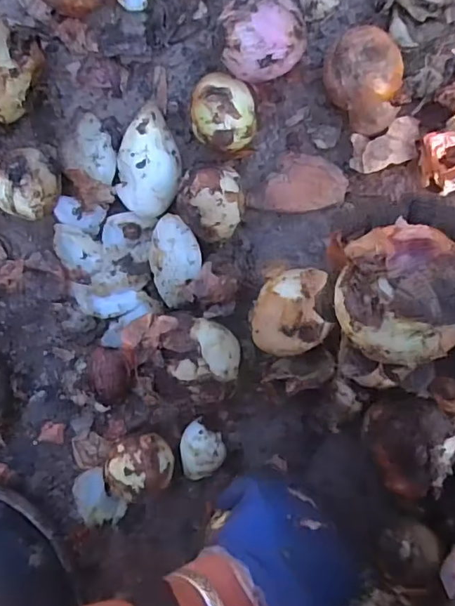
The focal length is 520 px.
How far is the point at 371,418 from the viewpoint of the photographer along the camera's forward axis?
39.5 centimetres

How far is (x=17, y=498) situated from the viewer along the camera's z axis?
469 mm

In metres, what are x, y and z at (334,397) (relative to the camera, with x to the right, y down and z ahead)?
(0.083, 0.073, 0.403)

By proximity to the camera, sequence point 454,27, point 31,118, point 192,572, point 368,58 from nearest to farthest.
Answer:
point 192,572 < point 368,58 < point 454,27 < point 31,118

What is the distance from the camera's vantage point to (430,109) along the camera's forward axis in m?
0.379

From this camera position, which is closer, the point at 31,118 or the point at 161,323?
the point at 161,323

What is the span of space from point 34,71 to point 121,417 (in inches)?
11.55

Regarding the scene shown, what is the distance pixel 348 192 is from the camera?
405 mm

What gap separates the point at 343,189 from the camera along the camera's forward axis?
1.325 ft

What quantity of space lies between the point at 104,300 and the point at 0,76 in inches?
7.33

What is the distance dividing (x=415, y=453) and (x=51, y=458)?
12.55 inches

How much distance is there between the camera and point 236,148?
39.0 centimetres

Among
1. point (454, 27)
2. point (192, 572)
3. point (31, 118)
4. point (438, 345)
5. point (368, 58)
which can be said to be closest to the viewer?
point (438, 345)

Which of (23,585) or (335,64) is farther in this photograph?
(23,585)

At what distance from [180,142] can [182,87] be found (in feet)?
0.143

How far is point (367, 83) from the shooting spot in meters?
0.353

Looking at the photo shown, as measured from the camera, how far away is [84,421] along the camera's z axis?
0.467 meters

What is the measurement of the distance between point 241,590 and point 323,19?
39.9cm

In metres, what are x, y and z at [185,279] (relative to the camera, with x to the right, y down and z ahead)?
(-0.034, -0.019, 0.422)

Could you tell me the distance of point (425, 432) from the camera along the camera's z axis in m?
0.369

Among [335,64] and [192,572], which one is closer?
[192,572]

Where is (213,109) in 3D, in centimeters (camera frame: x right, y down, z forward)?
(-1.0, -13.7, 36.5)

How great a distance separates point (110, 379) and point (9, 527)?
0.156 m
